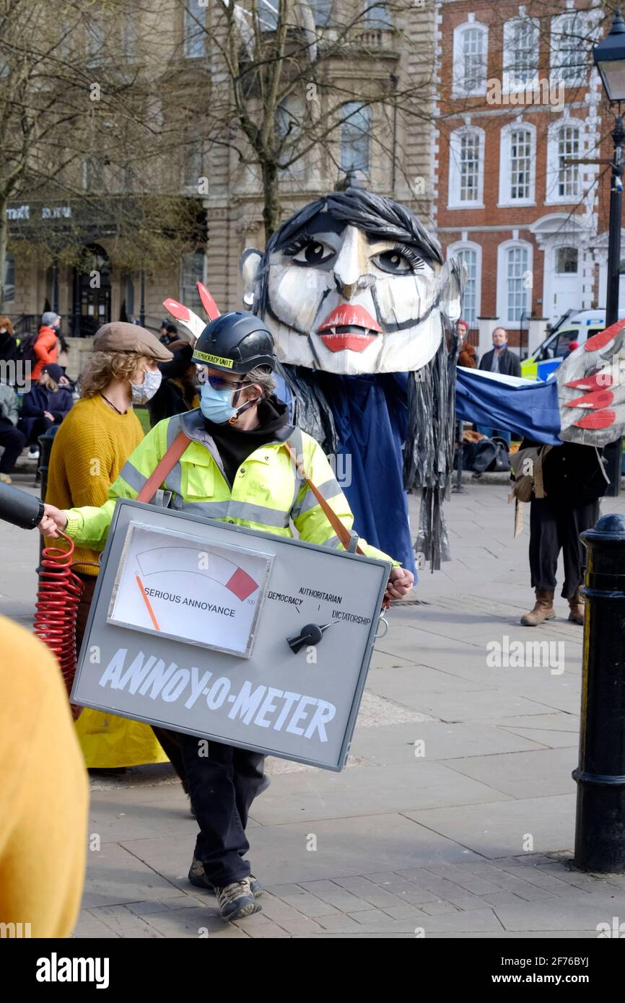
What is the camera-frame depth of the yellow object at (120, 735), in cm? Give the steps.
Opposite edges: (75, 721), (166, 762)
Actual size across the view ≈ 40.0 cm
Apparent size = √((166 − 75)² + (762 − 721)²) = 100 px
Focal length ≈ 1300 px
Distance from the camera = focal length × actual size / apparent size = 1300 × 40.0 / 100 = 520.0 cm
